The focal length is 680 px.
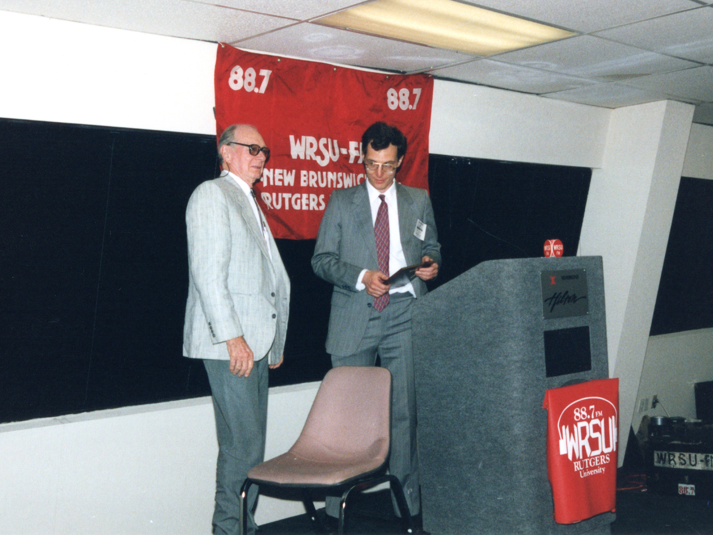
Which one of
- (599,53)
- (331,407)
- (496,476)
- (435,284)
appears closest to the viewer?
(496,476)

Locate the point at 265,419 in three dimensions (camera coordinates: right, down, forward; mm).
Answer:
(-351, 584, 2618)

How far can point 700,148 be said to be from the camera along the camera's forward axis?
18.8 ft

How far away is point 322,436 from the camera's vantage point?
2673 mm

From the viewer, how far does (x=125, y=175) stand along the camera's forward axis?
2928 millimetres

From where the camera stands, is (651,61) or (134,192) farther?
(651,61)

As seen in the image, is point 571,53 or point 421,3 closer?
point 421,3

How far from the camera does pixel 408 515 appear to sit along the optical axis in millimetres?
2475

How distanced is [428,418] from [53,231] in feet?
5.48

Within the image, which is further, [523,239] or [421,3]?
[523,239]

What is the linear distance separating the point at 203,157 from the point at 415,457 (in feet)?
5.55

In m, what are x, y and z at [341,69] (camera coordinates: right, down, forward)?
(-0.08, -1.02, 3.53)

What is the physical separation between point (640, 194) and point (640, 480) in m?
1.95

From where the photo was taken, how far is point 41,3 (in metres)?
2.51

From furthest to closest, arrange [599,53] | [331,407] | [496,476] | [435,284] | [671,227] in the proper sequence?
1. [671,227]
2. [435,284]
3. [599,53]
4. [331,407]
5. [496,476]

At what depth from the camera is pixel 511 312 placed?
2.23 metres

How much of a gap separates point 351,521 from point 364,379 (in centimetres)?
103

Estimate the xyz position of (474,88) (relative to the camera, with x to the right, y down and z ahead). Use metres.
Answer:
(0.73, -1.10, 4.18)

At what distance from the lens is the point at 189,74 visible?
9.99 ft

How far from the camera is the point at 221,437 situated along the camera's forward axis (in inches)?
99.2

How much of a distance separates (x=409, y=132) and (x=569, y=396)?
6.73ft

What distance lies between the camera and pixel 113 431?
293 cm

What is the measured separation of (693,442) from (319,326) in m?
2.47
